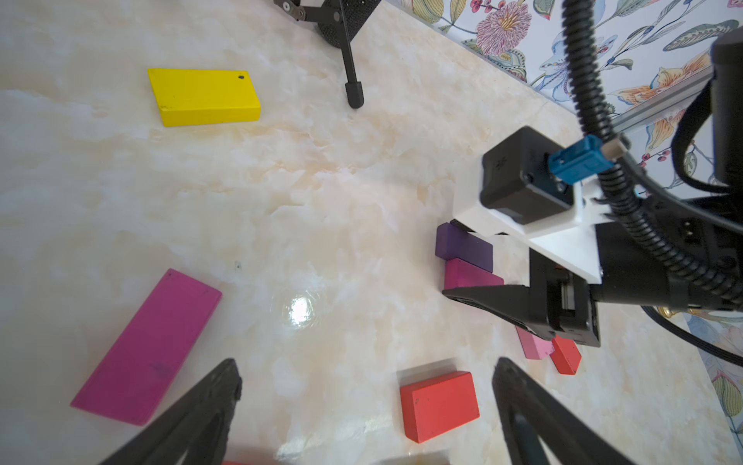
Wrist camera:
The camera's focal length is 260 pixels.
To grasp the yellow brick at x=203, y=96, the jaws have to slide left.
To grasp the red block, the jaws have to slide right.
To grasp the large magenta brick at x=148, y=347, the jaws have to slide left.
The fingertips would come level with the yellow brick at x=203, y=96 after a forward move of 12.4 centimetres.
Ignoring sideways offset, the red block is ahead of the fingertips along the approach axis by 4.8 centimetres.
In the gripper's forward direction, the gap from the tips to the large magenta brick at x=148, y=347 measures 2.4 centimetres.
